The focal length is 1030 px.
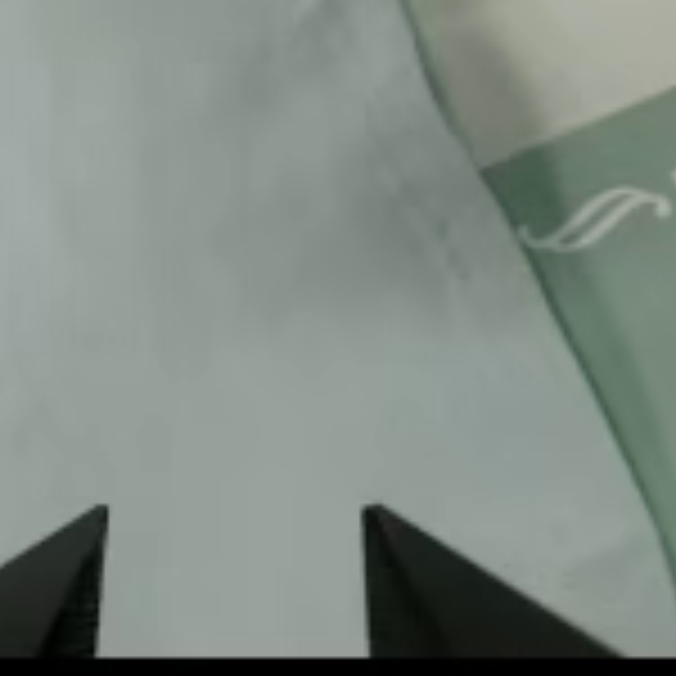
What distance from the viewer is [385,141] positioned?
0.836 ft

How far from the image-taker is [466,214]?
0.247 m

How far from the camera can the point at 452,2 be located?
237mm

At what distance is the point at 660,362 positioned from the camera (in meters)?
0.227

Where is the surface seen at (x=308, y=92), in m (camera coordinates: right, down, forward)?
(-0.008, -0.063, 0.264)

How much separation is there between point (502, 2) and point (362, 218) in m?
0.062

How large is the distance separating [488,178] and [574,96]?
1.00 inches

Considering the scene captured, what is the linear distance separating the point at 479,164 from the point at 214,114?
81 mm

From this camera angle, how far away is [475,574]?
163mm

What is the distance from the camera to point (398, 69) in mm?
248

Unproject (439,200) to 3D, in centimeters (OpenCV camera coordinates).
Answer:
(2.4, -3.3, 25.0)

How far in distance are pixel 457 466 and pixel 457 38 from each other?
0.103m

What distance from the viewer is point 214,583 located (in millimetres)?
321

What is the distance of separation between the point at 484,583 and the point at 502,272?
10.1cm

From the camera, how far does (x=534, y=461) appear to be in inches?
9.88

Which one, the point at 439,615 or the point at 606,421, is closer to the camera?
the point at 439,615

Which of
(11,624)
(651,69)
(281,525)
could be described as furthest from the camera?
(281,525)

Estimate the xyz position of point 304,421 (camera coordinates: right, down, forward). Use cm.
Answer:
(-0.9, 2.3, 28.8)

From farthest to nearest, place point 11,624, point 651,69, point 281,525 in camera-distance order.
1. point 281,525
2. point 651,69
3. point 11,624

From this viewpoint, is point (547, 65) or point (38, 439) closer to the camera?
point (547, 65)

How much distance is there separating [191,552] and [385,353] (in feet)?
0.338

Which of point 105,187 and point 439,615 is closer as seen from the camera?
point 439,615

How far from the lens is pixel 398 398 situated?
268mm
